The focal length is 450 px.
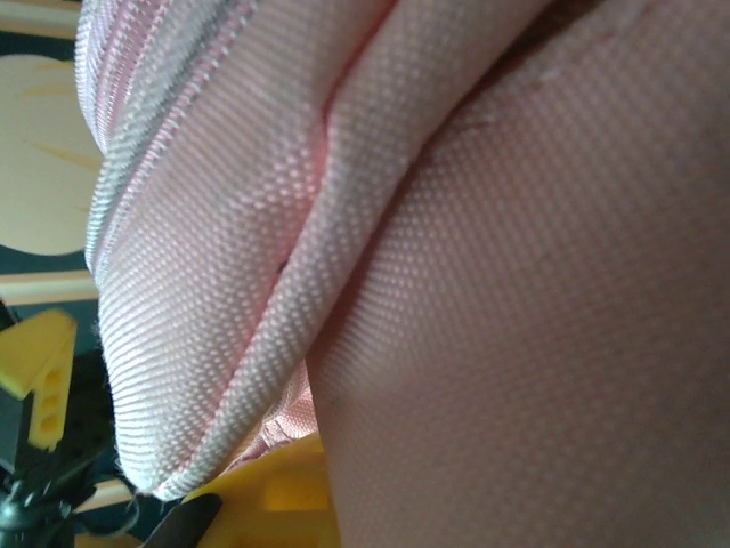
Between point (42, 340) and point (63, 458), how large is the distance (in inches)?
2.99

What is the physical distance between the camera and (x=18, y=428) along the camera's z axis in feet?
0.651

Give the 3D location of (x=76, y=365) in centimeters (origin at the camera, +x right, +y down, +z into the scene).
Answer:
(-19.3, 5.8, 29.9)

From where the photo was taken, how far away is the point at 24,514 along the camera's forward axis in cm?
25.9

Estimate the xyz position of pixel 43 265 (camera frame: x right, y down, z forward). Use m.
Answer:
(-0.449, -0.019, 0.624)

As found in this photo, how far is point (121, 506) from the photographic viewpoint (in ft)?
2.212

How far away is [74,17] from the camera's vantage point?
22.77 inches

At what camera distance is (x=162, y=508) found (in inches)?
28.56

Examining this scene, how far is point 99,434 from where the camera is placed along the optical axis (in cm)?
26.9

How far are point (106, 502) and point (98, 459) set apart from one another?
50.0cm

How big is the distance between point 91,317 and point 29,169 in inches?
8.64

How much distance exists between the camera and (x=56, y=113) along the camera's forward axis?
0.597 metres

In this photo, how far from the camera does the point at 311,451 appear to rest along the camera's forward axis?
7.6 centimetres

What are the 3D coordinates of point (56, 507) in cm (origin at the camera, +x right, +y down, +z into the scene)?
(-18.9, 14.0, 27.3)

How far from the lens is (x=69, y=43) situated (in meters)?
0.583
